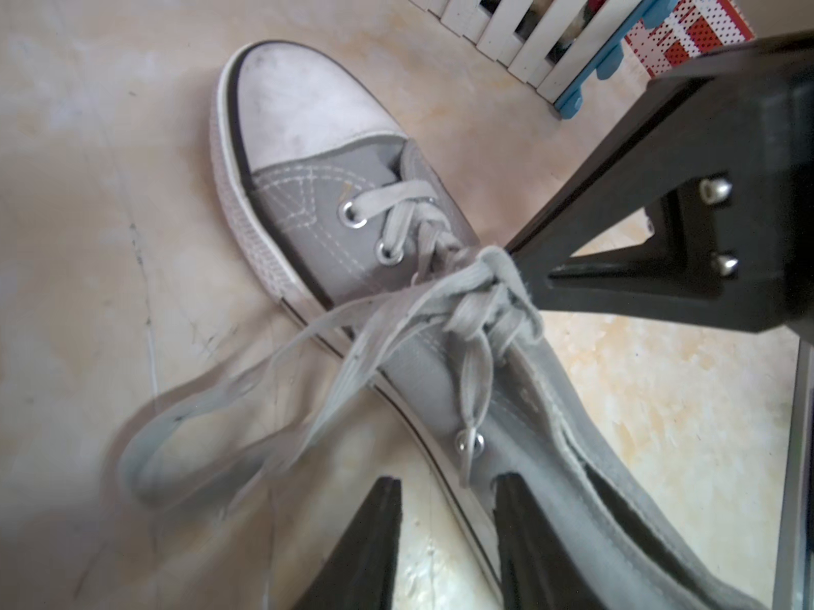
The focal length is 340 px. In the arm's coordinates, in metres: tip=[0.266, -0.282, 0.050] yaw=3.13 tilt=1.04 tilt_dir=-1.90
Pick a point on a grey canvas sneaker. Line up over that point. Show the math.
Grey canvas sneaker: pixel (357, 240)
Spot straight below the gripper: (393, 495)
Gap right in the picture ~ -0.034 m
Gap up in the picture ~ 0.070 m
Picture right, in the arm's axes = (cos(yaw), sin(yaw)) = (cos(3.13), sin(3.13)) = (-1.000, 0.012)
Picture up, in the arm's axes = (-sin(yaw), cos(yaw)) = (-0.012, -1.000)
Move = gap right * picture right + gap up * picture up = -0.034 * (-1.000, 0.012) + 0.070 * (-0.012, -1.000) = (0.033, -0.070) m
New position = tip + move = (0.266, -0.282) + (0.033, -0.070) = (0.299, -0.352) m
Distance to move = sqrt(0.033**2 + (-0.070)**2) = 0.077 m
Lined up before moving (within 0.02 m)? 0.077 >= 0.02, so no
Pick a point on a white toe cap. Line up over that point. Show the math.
White toe cap: pixel (306, 109)
Spot straight below the gripper: (393, 495)
Gap right in the picture ~ -0.057 m
Gap up in the picture ~ 0.110 m
Picture right, in the arm's axes = (cos(yaw), sin(yaw)) = (cos(3.13), sin(3.13)) = (-1.000, 0.012)
Picture up, in the arm's axes = (-sin(yaw), cos(yaw)) = (-0.012, -1.000)
Move = gap right * picture right + gap up * picture up = -0.057 * (-1.000, 0.012) + 0.110 * (-0.012, -1.000) = (0.056, -0.111) m
New position = tip + move = (0.266, -0.282) + (0.056, -0.111) = (0.322, -0.393) m
Distance to move = sqrt(0.056**2 + (-0.111)**2) = 0.124 m
Lined up before moving (within 0.02 m)? 0.124 >= 0.02, so no
